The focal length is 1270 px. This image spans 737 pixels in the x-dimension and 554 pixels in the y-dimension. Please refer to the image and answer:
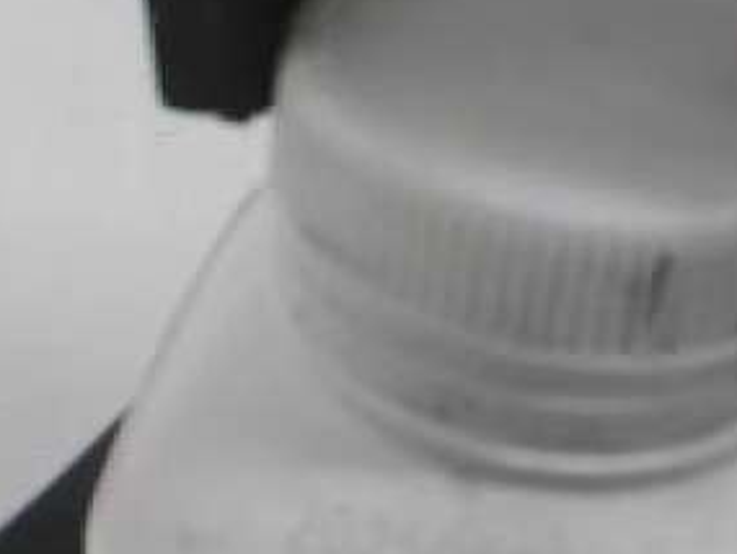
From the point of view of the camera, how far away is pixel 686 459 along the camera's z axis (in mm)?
79

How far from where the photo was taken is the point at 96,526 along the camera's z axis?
3.68 inches

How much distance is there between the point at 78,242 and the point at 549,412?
0.178m

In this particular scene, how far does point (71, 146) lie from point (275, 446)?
195 millimetres

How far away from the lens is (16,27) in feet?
0.994

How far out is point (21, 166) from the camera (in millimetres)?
260

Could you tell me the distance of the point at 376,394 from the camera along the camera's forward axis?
8.2cm

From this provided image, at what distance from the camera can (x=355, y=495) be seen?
8.0cm

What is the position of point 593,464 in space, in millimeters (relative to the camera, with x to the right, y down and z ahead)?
(14, 11, 78)

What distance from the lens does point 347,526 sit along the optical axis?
7.9cm

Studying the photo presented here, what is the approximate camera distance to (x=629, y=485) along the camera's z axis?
79 mm

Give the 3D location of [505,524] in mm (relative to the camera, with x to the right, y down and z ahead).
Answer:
(8, 15, 78)

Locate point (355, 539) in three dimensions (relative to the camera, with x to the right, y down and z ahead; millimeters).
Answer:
(-1, 15, 79)

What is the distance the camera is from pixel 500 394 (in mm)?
77
